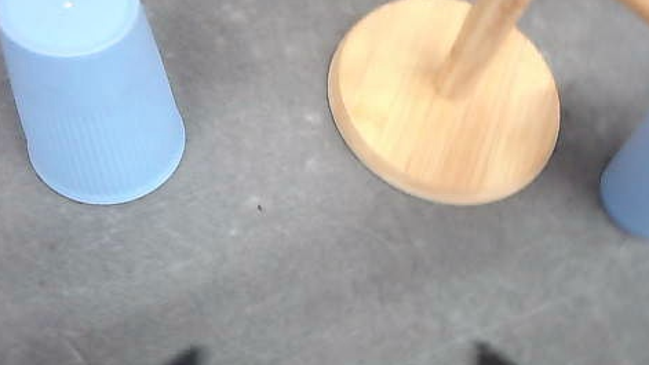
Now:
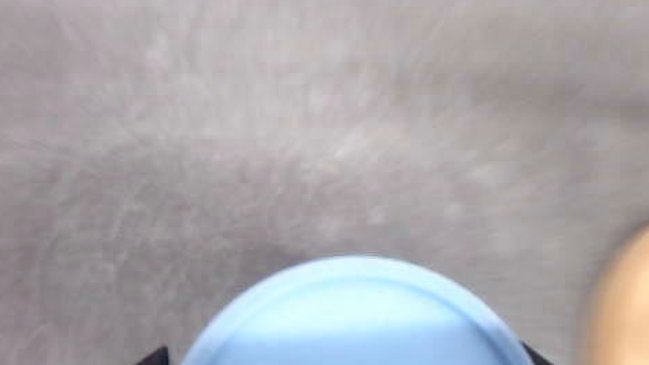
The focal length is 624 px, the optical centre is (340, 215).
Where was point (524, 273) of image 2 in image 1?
[276, 68]
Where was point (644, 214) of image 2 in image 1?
[349, 21]
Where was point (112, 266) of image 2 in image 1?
out of view
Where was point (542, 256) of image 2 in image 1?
[286, 57]
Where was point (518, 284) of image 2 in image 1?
[274, 75]
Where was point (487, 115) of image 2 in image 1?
out of view
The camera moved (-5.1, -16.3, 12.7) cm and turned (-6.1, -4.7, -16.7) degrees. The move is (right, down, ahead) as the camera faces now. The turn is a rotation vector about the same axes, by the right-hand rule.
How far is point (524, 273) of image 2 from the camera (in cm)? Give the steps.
In image 1: (276, 68)
Lens distortion: small
Without the rotation = (276, 68) rotated by (6.1, 4.7, 16.7) degrees = (382, -8)
Shift in y = -8 - 273 = -281 px
Pixels from centre = -8 - 215 = -223 px
Depth = (focal length · move down - pixels from centre · move ahead) / shift = (624 · (-16.3) - (-223) · 12.7) / (-281) = (-10171.2 - (-2832.1)) / (-281) = -7339.1 / (-281) = 26.1 cm
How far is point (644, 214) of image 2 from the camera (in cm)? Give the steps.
In image 1: (349, 21)
Lens distortion: small
Without the rotation = (349, 21) rotated by (6.1, 4.7, 16.7) degrees = (469, -37)
Shift in y = -37 - 214 = -251 px
Pixels from centre = -37 - 215 = -252 px
Depth = (focal length · move down - pixels from centre · move ahead) / shift = (624 · (-16.3) - (-252) · 12.7) / (-251) = (-10171.2 - (-3200.4)) / (-251) = -6970.8 / (-251) = 27.8 cm
